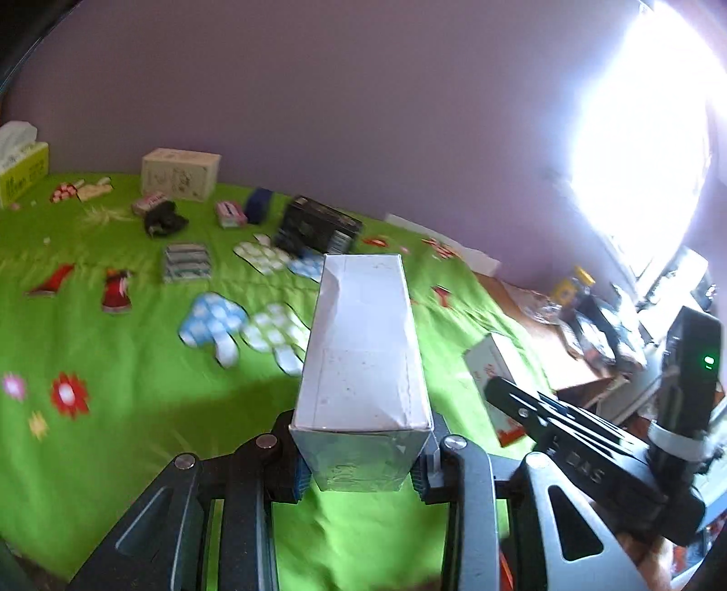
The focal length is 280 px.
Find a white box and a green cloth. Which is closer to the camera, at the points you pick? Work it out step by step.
White box: at (362, 423), depth ≈ 6.5 cm
Green cloth: at (162, 398), depth ≈ 12.2 cm
Compare the depths: 6.5 < 12.2
Answer: white box
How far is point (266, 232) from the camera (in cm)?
28.3
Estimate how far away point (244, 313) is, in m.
0.192
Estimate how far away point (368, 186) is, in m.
0.397
